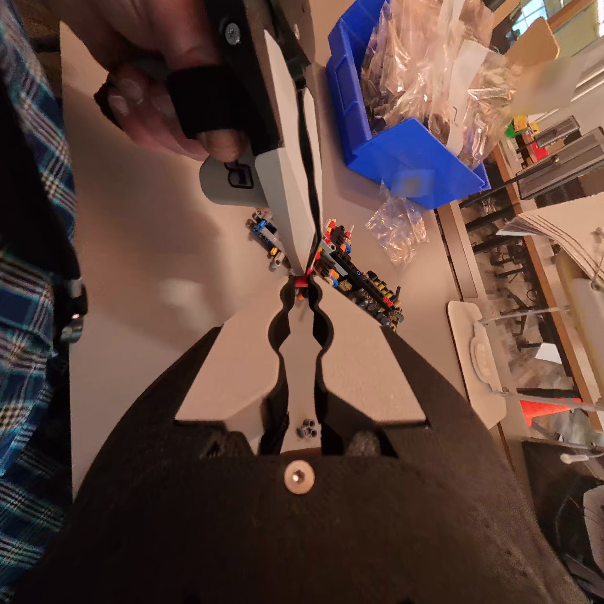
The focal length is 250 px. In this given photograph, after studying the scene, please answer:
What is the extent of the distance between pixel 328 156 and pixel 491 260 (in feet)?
13.933

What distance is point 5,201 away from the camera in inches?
2.84

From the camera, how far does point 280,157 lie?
11.0 cm

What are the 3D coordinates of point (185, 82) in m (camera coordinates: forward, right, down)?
(0.106, -0.049, -0.092)

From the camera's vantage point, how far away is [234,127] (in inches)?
4.38

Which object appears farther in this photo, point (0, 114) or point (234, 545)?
point (0, 114)

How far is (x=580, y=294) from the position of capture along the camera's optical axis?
345mm

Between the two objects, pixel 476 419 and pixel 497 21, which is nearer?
pixel 476 419

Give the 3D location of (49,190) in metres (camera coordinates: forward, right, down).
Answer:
(0.117, -0.117, -0.051)

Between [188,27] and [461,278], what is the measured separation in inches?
23.58

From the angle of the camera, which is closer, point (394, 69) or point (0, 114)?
point (0, 114)

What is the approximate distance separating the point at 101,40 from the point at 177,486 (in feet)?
0.645

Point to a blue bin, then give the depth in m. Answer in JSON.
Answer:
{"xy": [408, 153], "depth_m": 0.344}

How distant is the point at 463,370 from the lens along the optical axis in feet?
1.407

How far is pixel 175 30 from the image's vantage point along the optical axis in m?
0.099

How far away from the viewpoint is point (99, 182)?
17.0 cm

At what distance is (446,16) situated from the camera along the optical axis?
1.072 ft

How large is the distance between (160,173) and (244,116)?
12.8cm

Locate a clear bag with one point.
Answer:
(397,228)
